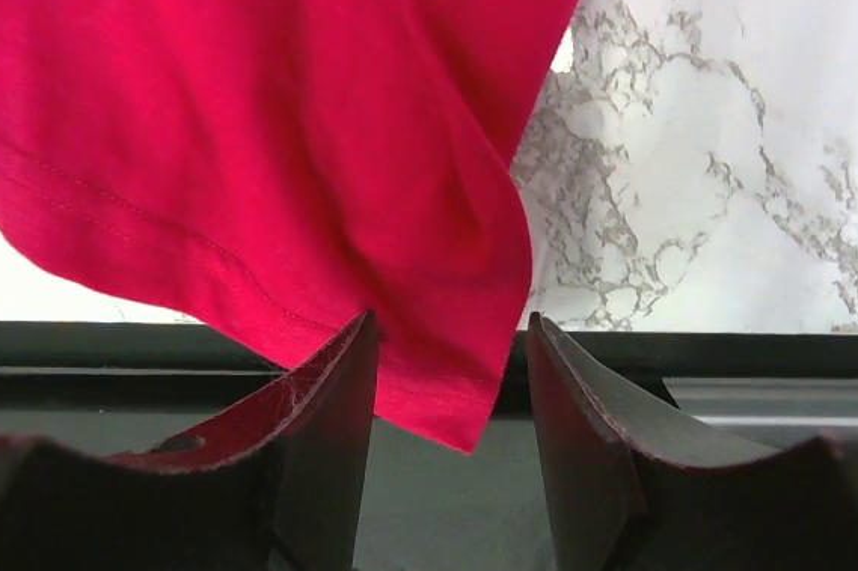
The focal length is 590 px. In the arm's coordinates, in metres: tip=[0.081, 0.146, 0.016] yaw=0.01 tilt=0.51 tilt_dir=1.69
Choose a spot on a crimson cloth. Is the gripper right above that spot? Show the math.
Crimson cloth: pixel (258, 95)
Going straight down, the gripper lands at: (452, 321)
Error right in the picture: about -0.043 m
Error up in the picture: about 0.057 m
Picture right, in the arm's axes = (cos(yaw), sin(yaw)) = (cos(0.01), sin(0.01)) = (1.000, 0.010)
Picture up, in the arm's axes = (-sin(yaw), cos(yaw)) = (-0.010, 1.000)
Move = error right * picture right + error up * picture up = -0.043 * (1.000, 0.010) + 0.057 * (-0.010, 1.000) = (-0.044, 0.057) m
Target = tip + move = (0.081, 0.146) + (-0.044, 0.057) = (0.037, 0.203) m
Distance to move = sqrt((-0.044)^2 + 0.057^2) = 0.072 m
Lined up (within 0.02 m)? 0.072 >= 0.02, so no
